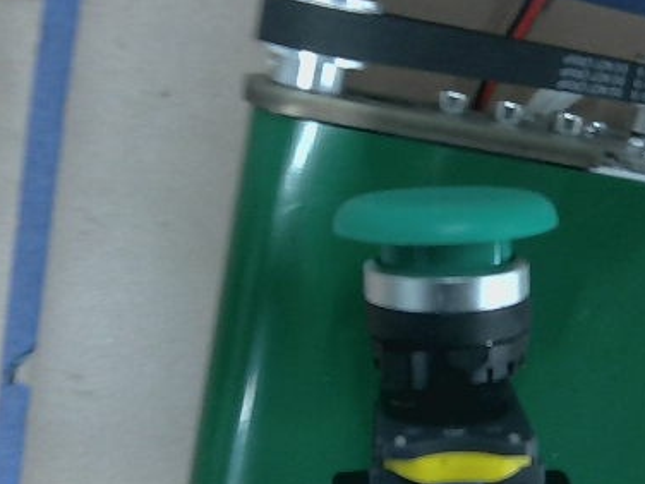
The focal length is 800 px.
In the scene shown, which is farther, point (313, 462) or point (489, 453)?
point (313, 462)

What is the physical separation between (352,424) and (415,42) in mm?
93

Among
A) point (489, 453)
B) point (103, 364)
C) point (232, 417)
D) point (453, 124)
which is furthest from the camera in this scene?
point (103, 364)

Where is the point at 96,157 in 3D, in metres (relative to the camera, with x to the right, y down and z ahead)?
(-0.067, -0.025, 0.243)

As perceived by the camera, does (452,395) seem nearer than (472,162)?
Yes

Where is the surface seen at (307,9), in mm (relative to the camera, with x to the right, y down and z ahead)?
(-3, -48, 165)

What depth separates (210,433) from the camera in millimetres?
199

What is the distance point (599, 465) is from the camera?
205 mm

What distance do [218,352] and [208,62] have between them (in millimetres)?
89

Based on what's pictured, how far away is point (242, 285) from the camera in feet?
0.609

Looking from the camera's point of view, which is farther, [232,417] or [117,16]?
[117,16]

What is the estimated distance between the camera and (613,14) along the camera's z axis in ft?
0.781

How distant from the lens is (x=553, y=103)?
0.213 metres

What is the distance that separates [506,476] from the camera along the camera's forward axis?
13.0cm

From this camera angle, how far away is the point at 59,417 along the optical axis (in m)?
0.271

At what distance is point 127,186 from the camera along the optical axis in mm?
246

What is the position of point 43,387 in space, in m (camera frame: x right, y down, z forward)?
(-0.090, 0.047, 0.267)

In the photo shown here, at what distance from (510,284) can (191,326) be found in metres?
0.150

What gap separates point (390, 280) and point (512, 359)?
0.083 ft

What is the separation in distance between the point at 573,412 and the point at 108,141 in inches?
6.01

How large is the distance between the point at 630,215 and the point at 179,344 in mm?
149

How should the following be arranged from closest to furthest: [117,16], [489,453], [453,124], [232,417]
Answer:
[489,453] < [453,124] < [232,417] < [117,16]

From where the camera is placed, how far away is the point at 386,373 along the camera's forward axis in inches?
5.51
